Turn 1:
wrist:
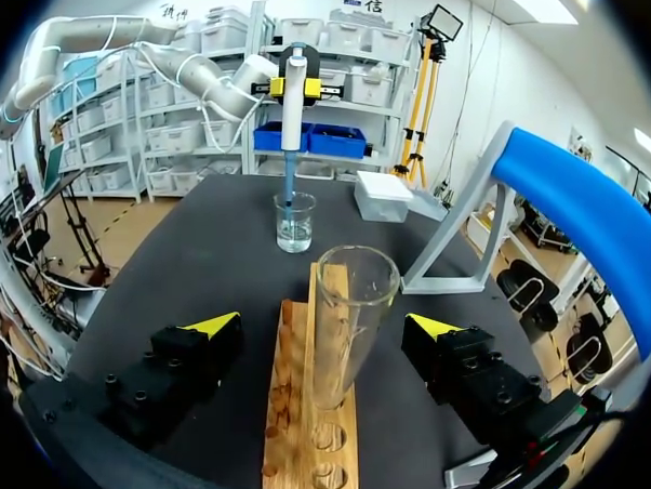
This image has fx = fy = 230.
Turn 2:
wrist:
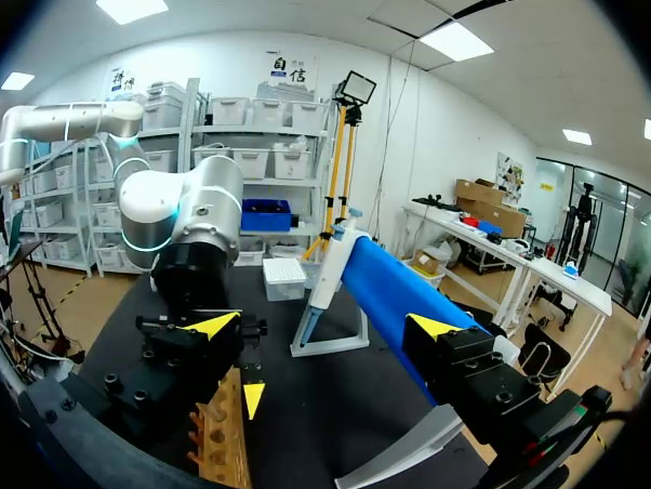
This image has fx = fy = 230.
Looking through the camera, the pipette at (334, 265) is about 30 centimetres away.
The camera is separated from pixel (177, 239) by 23 centimetres.
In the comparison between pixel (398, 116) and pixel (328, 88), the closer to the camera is pixel (328, 88).
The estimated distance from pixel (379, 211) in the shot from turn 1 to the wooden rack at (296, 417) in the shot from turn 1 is 40 centimetres.
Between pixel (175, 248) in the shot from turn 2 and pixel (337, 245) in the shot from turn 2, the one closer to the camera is pixel (175, 248) in the shot from turn 2.
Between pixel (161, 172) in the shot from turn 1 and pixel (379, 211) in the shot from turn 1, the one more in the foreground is pixel (379, 211) in the shot from turn 1.
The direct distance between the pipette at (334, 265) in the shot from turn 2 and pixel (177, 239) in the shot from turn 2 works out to 20 centimetres.
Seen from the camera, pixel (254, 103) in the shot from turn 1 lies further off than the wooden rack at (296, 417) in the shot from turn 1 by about 26 centimetres.
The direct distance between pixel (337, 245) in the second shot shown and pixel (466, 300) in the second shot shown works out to 234 centimetres.
